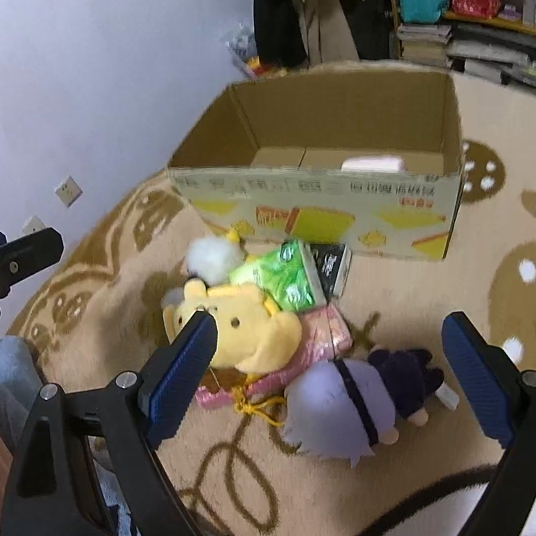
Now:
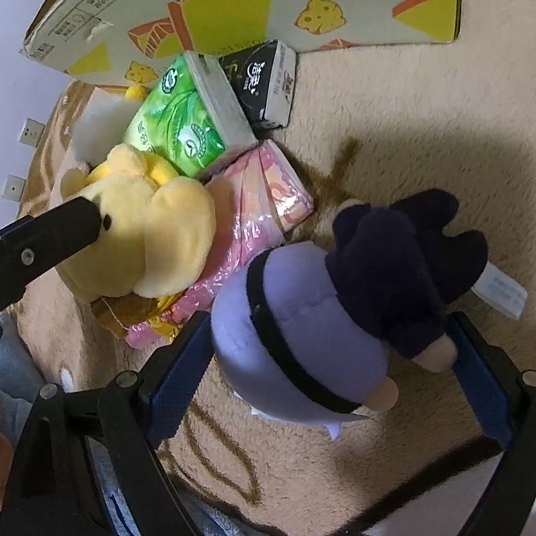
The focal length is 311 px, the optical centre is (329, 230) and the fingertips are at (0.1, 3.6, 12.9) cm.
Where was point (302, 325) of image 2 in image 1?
[369, 391]
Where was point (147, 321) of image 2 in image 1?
[231, 389]
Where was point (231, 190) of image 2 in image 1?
[308, 326]
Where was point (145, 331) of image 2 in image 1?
[220, 397]
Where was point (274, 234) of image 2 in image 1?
[330, 355]
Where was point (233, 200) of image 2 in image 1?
[309, 332]
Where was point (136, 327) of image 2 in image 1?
[214, 393]
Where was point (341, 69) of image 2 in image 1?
[376, 269]
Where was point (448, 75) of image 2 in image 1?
[435, 280]
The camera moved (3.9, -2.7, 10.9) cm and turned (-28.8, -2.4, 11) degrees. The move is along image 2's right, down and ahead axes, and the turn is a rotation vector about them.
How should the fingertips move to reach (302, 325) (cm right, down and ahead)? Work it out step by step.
Match in image 1: (369, 391)
Lens distortion: too large to triangulate
Depth by eye ≈ 8.3 cm
Right of the camera ≈ -0.8 cm
Down from the camera ≈ 2.7 cm
Offset = (right, down, depth) − fingertips = (-0.8, 2.7, 8.3) − (0.1, 3.6, 12.9) = (-0.9, -0.9, -4.6) cm
Between the fingers? no
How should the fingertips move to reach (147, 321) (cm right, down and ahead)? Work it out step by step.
Match in image 1: (231, 389)
Lens distortion: too large to triangulate
Depth by eye ≈ 12.9 cm
Right of the camera ≈ -9.0 cm
Down from the camera ≈ 4.5 cm
Offset = (right, down, depth) − fingertips = (-9.0, 4.5, 12.9) − (0.1, 3.6, 12.9) = (-9.1, 0.9, 0.0) cm
Between the fingers? no
